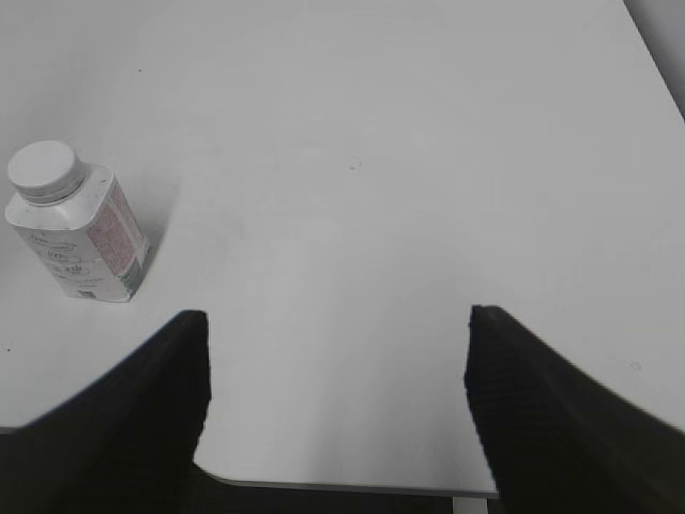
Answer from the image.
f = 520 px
1. What's the z-distance of the point at [589, 46] from the camera in centimetres? Format: JSON
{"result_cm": 58}
2. Which object, the point at [547, 154] or the point at [93, 190], has more distance to the camera? Format: JSON
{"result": "point at [547, 154]"}
3. How far does the camera sit from the point at [656, 243] in centimetres? Format: JSON
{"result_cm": 42}
